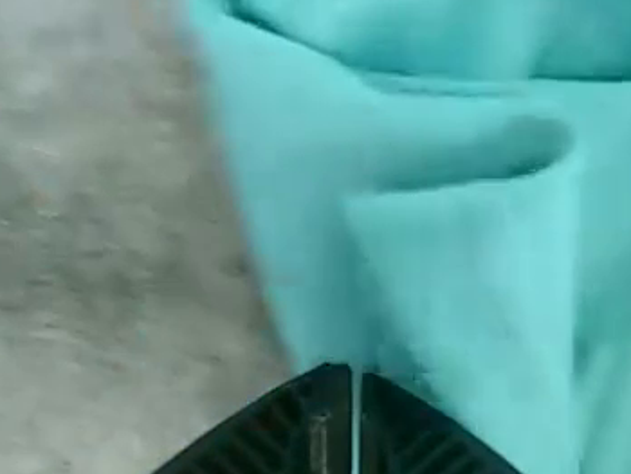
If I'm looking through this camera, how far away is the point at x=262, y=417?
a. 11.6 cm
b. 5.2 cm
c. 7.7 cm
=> a
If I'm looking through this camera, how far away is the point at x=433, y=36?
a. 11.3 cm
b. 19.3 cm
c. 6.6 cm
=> a
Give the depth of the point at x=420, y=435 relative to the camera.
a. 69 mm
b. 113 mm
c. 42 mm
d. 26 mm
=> b
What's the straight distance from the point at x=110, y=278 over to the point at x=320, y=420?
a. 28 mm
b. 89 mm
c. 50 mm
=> c
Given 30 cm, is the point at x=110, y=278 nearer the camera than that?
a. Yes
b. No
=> a
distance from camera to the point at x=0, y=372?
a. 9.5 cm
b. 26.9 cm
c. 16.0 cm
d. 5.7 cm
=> c
